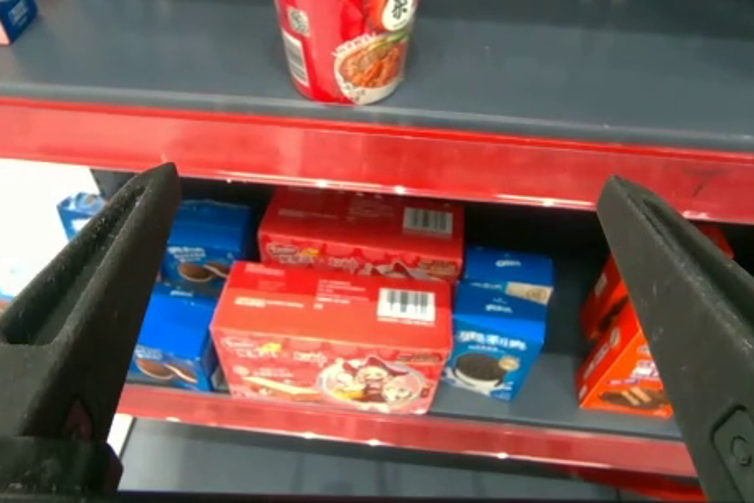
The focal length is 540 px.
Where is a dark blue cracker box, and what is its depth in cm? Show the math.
Pixel: (174, 358)
Edges: (172, 386), (186, 291)
Apparent size = √((186 − 172)² + (386 − 291)²) = 96 px
Real size ≈ 11.3 cm
Distance from the camera = focal length × real size ÷ apparent size = 540 × 11.3 ÷ 96 = 63.6 cm
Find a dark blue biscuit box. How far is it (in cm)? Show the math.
Pixel: (505, 287)
Edges: (453, 316), (545, 331)
Apparent size = √((545 − 453)² + (331 − 316)²) = 93 px
Real size ≈ 9.6 cm
Distance from the camera = focal length × real size ÷ apparent size = 540 × 9.6 ÷ 93 = 55.7 cm
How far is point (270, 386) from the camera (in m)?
0.61
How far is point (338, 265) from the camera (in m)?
0.61
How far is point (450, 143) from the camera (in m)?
0.30
